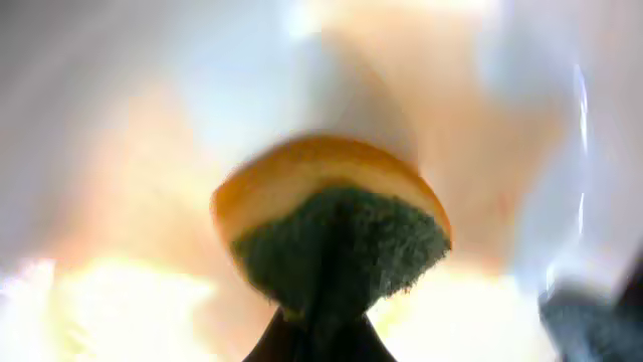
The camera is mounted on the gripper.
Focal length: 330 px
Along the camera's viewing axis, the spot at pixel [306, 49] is 3 inches out.
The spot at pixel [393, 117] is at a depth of 3 inches.
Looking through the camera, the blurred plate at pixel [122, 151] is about 3 inches away.
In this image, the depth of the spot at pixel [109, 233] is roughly 3 inches.
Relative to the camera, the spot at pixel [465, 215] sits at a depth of 4 inches.
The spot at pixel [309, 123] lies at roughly 3 inches from the camera.
